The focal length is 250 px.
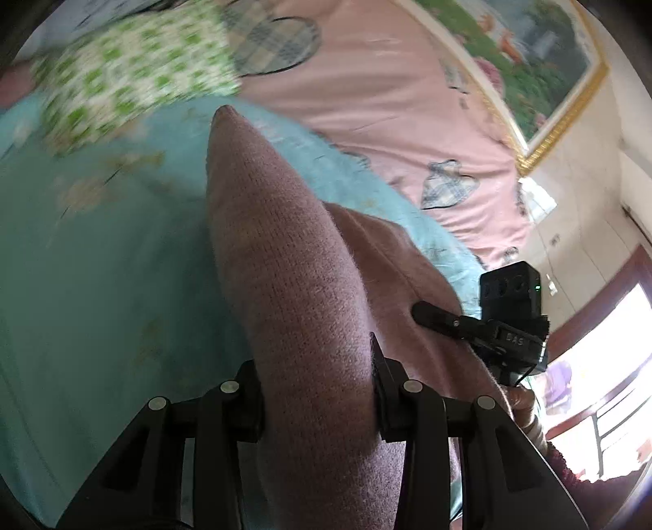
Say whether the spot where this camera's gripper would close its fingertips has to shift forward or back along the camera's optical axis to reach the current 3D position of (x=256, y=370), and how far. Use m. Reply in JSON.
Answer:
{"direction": "back", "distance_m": 0.045}

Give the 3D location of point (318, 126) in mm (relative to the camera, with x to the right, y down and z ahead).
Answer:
(-6, -304, 458)

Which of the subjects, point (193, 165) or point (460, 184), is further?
point (460, 184)

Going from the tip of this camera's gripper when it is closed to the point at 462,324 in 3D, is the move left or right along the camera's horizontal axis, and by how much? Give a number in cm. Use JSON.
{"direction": "right", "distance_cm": 11.4}

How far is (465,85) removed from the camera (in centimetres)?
43.9

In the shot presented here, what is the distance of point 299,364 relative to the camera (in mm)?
81

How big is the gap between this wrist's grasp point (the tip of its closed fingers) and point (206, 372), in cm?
8.2

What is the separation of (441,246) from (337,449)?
0.63 m

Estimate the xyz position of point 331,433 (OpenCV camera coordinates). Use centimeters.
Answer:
(0.3, 5.3, 7.1)

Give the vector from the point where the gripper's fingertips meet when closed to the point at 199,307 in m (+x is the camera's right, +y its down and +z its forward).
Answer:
(-0.090, -0.009, 0.040)

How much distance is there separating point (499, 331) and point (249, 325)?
176 millimetres

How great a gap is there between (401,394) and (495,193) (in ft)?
2.87

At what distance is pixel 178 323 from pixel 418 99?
567 millimetres

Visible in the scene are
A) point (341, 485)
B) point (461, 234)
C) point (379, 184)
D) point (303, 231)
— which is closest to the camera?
point (341, 485)

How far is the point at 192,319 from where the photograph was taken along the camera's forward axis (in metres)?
0.16

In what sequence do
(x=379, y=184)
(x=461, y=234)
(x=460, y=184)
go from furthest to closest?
(x=461, y=234), (x=460, y=184), (x=379, y=184)

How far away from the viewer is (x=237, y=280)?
9.6 cm

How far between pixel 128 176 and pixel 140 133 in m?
0.09

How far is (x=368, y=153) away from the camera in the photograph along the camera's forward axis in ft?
1.70

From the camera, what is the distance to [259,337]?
8.8cm

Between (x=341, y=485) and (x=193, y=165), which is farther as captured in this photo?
(x=193, y=165)

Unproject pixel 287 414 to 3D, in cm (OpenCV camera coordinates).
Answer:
(-1.1, 4.7, 7.5)

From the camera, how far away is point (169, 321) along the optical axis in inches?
5.87

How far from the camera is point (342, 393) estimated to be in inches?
3.08

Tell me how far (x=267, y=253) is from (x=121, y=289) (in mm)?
128

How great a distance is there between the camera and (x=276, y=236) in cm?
9.9
